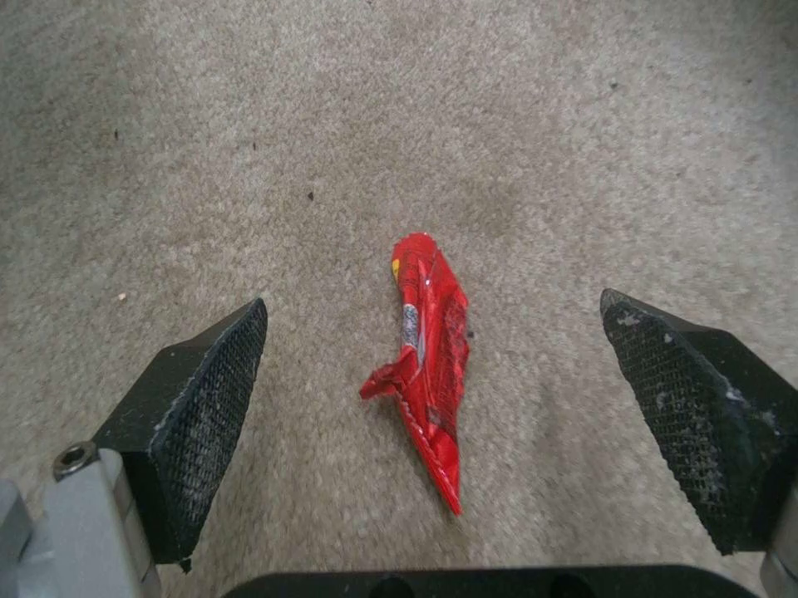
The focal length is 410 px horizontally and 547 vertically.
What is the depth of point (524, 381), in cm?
15.6
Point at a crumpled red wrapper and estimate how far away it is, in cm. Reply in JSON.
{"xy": [428, 366], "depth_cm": 13.8}
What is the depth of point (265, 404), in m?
0.149
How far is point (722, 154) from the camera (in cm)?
19.5
